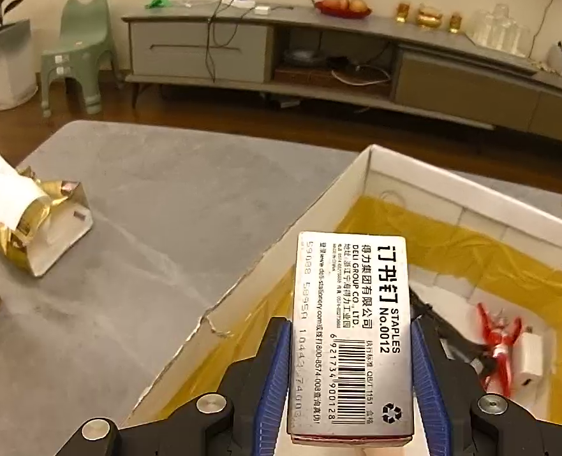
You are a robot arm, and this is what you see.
depth from camera for pixel x=428, y=18
A: 2.6 m
B: 1.4 m
C: 5.0 m
D: 9.4 m

B: 1.4 m

Which would the camera see as farther away: pixel x=290, y=21 or pixel x=433, y=123?
A: pixel x=290, y=21
B: pixel x=433, y=123

B: pixel x=433, y=123

Is pixel x=320, y=293 nearer the camera than pixel x=69, y=404, or is it the reverse?
A: pixel x=320, y=293
B: pixel x=69, y=404

A: pixel x=320, y=293

Is pixel x=354, y=1 less than 2.8 m from the camera?
A: No
B: Yes

B: Yes

what is distance of pixel x=140, y=28 to the camera
A: 5.4 m
B: 1.4 m
C: 2.7 m
D: 10.8 m

B: 1.4 m

how far is it pixel x=433, y=123 to pixel x=140, y=28
A: 1.3 m
B: 0.6 m

A: 1.3 m

